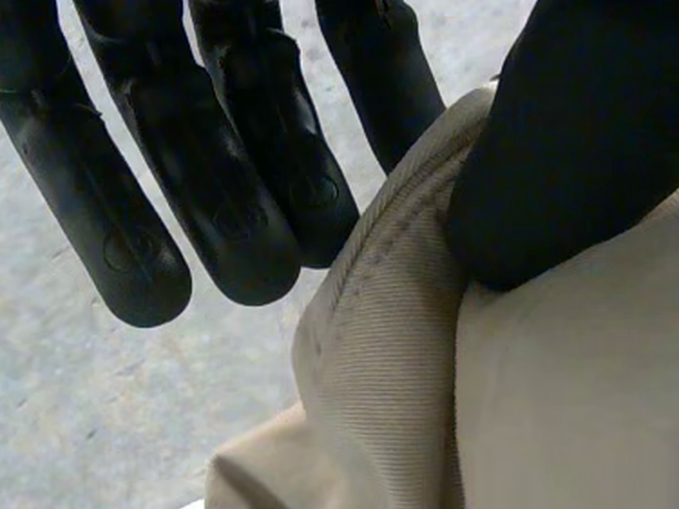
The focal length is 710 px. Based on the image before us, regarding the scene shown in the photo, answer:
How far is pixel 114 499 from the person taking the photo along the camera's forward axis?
637 millimetres

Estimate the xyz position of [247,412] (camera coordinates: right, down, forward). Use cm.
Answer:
(-8.9, 15.2, 67.4)

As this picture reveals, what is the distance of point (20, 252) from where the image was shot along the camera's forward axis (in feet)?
1.999

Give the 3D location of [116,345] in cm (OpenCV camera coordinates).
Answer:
(-20.1, 8.2, 63.6)

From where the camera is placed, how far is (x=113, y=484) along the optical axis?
2.089 ft

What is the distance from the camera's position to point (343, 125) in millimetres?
697

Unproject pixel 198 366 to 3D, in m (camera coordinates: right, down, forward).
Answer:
(-0.132, 0.106, 0.659)

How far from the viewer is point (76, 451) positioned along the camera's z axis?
2.056ft

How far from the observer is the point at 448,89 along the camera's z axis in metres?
0.730

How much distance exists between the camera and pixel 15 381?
61.0 centimetres

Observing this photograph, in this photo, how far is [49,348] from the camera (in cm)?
61.8

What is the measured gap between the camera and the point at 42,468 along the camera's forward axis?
61.8 centimetres
